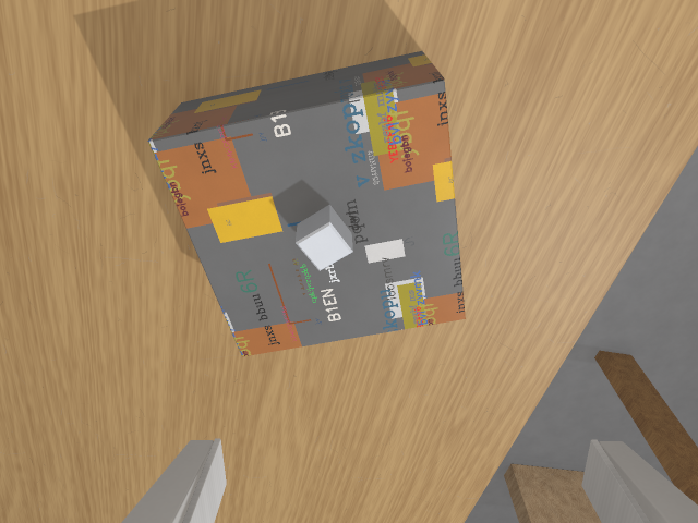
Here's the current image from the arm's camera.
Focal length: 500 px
The real-world distance between the cube at (x=324, y=238) and the box at (x=305, y=167) is approximately four centimetres.
The real-world distance between the spot at (x=623, y=398) and the spot at (x=612, y=52) is approximately one hundred thirty-nine centimetres.
The real-world distance between the spot at (x=629, y=306) and the spot at (x=534, y=417) is approximately fifty-three centimetres.
The real-world distance between the spot at (x=662, y=31) and the spot at (x=645, y=179) is approximately eleven centimetres.
The depth at the spot at (x=662, y=31) is thirty-three centimetres.
From the lens, the spot at (x=387, y=483) is about sixty centimetres away.
The camera's distance to the cube at (x=324, y=238) comes out to twenty-nine centimetres.
